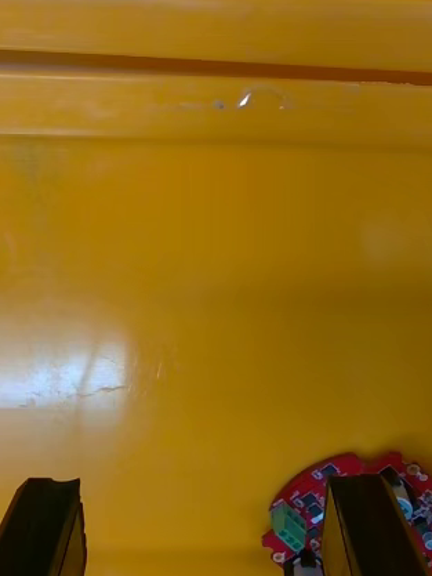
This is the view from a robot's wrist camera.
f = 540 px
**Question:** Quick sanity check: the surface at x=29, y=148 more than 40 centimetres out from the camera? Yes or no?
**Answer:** no

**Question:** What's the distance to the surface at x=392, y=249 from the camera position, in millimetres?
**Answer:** 213 millimetres

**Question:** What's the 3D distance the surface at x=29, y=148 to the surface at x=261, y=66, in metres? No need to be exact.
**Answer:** 0.10 metres

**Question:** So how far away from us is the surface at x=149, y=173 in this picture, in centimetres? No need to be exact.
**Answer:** 19 centimetres

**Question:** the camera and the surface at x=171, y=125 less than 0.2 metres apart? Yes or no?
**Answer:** yes

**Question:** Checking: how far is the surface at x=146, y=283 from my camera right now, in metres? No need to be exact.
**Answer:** 0.22 metres

